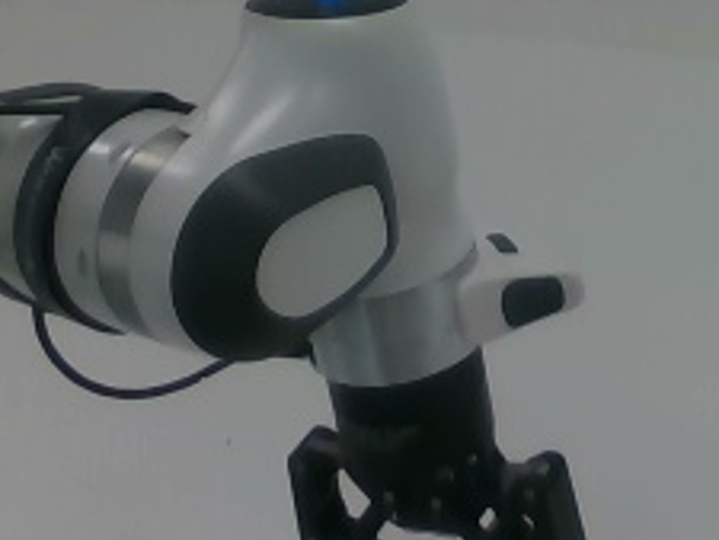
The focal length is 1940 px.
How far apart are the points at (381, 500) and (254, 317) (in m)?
0.200
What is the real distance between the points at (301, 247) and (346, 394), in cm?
13.7
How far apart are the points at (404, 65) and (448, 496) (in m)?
0.227
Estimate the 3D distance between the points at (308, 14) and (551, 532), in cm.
28.1
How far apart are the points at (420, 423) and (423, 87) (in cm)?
16.2
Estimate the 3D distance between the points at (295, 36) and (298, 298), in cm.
10.9
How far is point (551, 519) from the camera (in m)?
0.921
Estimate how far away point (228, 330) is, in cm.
77.2
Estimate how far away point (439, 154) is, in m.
0.854
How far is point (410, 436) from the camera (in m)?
0.895
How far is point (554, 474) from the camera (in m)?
0.927
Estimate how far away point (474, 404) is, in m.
0.914
